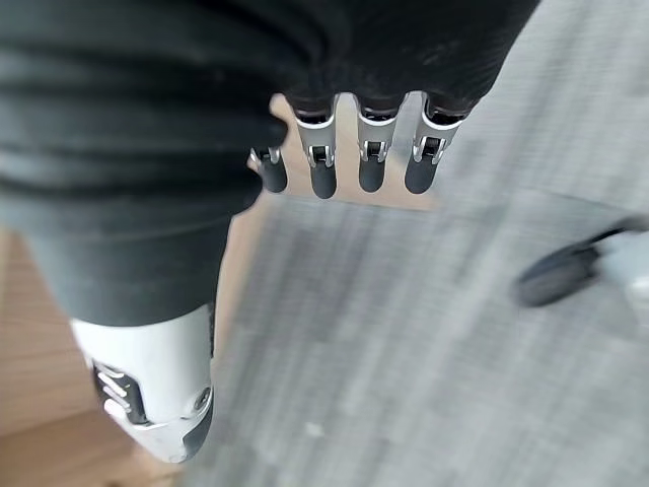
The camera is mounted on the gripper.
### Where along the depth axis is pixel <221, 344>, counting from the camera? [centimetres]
84.3 centimetres

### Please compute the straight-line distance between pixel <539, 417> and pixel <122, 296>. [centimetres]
63.6 centimetres

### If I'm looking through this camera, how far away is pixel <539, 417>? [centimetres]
49.7 centimetres

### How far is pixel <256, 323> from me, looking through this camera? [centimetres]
78.0 centimetres

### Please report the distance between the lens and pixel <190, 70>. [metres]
0.046 metres

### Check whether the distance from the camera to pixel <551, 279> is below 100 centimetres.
Yes

